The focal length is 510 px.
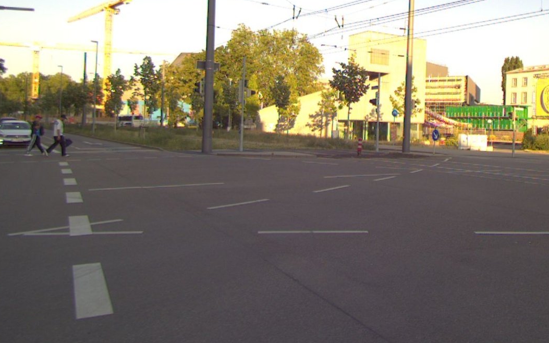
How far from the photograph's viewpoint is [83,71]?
68705 millimetres

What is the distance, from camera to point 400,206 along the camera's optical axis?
350 inches

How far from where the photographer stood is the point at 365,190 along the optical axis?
10.9m

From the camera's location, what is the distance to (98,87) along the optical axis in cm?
5672

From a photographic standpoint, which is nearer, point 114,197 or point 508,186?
point 114,197

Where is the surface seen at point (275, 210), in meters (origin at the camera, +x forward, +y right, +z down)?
(8.50, 0.04, 0.61)

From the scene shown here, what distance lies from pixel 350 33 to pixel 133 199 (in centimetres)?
5990

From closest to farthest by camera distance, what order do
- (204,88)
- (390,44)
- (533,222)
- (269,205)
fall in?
1. (533,222)
2. (269,205)
3. (204,88)
4. (390,44)

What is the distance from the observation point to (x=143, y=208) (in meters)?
8.69

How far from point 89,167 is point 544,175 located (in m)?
13.6

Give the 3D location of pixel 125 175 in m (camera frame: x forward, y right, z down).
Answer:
(13.51, -3.67, 0.08)

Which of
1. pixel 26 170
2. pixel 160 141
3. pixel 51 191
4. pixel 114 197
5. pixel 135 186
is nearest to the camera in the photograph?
pixel 114 197

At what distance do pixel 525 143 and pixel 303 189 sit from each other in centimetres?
5033

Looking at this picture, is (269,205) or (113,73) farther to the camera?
(113,73)

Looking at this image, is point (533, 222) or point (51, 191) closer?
point (533, 222)

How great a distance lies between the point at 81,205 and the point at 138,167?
713 centimetres

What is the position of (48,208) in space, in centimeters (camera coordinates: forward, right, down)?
(872, -352, 53)

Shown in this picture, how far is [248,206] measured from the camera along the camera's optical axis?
29.4ft

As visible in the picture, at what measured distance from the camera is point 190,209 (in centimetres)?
865

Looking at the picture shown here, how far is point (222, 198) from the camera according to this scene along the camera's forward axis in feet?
32.2

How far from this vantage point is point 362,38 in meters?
62.9

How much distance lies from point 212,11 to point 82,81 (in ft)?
149

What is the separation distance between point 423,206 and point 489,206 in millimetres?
1238
